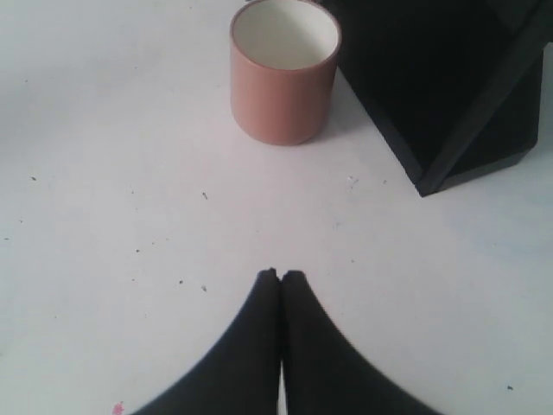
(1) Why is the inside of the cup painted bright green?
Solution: It's actually white inside.
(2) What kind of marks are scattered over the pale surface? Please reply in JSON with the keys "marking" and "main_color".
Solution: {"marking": "small specks", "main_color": "dark"}
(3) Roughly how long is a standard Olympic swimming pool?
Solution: An Olympic swimming pool is 50 metres long.
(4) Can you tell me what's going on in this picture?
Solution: A gripper's dark jaws point over a pale, speckled surface where a pinkish cup with a white inside sits near a black angular object.
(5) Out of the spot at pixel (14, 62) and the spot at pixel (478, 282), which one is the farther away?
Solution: the spot at pixel (14, 62)
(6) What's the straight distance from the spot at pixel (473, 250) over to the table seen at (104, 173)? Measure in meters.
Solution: 0.293 m
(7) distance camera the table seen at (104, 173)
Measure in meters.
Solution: 0.340 m
